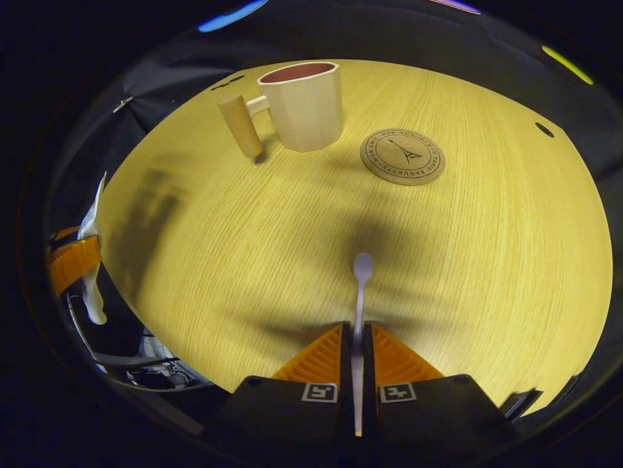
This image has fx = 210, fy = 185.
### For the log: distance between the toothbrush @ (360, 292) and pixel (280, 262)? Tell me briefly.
Looks like 6.9 centimetres.

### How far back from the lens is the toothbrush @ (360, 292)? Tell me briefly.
14.3 centimetres or so.

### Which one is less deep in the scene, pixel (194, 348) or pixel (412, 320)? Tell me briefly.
pixel (412, 320)

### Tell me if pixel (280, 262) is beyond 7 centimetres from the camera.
Yep.

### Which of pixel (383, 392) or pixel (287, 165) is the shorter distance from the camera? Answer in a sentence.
Pretty sure it's pixel (383, 392).

